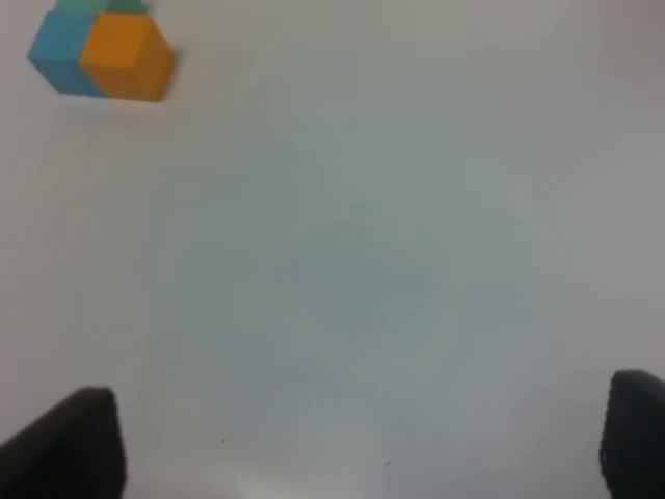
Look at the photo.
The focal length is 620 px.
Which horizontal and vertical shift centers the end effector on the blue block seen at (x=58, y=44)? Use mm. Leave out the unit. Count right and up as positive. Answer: [-185, +42]
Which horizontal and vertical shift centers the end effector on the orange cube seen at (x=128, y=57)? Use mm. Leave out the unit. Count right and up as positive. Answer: [-135, +35]
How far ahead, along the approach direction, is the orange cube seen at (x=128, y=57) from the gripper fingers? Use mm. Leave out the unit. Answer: 331
